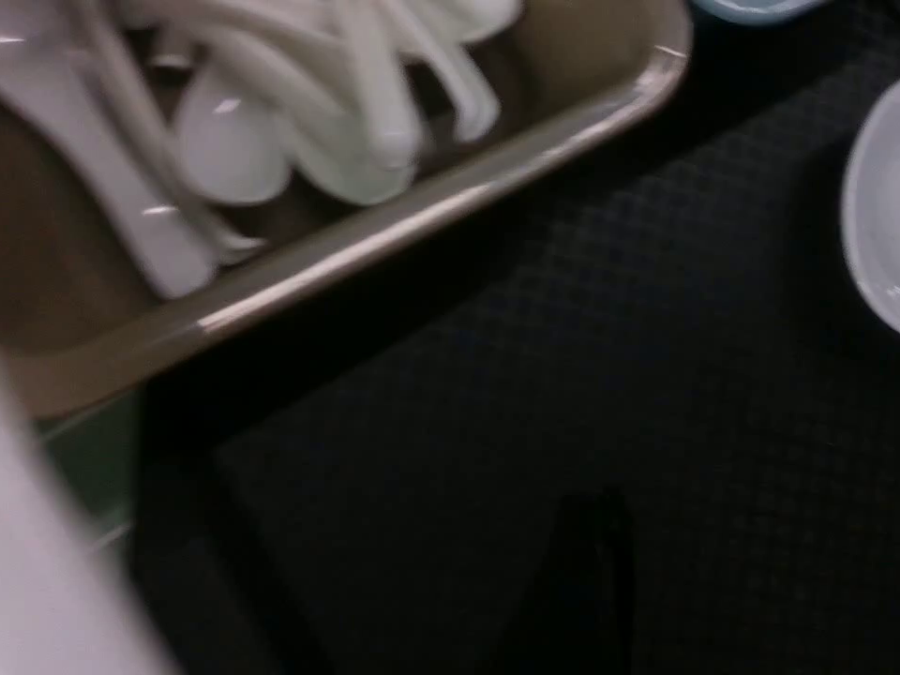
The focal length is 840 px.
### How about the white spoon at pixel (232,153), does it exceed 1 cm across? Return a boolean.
true

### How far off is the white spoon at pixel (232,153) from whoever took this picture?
31.3 cm.

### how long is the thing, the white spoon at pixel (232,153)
Roughly 5.5 cm.

